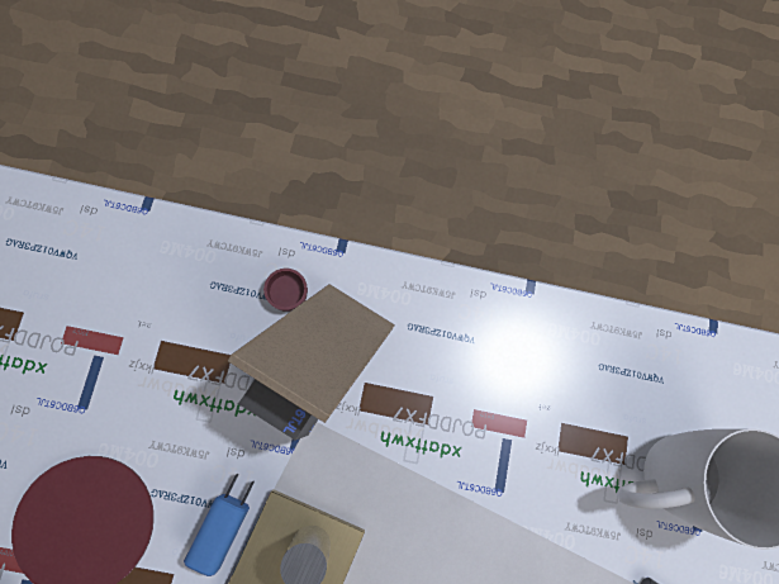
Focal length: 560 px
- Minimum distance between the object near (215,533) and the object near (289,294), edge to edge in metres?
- ~0.12 metres
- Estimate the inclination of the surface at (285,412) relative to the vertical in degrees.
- ~90 deg
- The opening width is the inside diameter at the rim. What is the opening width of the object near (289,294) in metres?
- ~0.03 metres
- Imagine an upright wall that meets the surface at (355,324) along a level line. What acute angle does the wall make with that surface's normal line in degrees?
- ~57 deg
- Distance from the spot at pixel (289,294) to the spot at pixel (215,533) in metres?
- ~0.18 metres
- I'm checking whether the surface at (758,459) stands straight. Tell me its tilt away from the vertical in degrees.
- ~3 deg
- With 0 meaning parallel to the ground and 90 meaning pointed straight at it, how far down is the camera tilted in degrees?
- ~77 deg
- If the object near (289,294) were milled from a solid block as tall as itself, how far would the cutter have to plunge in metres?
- ~0.01 metres
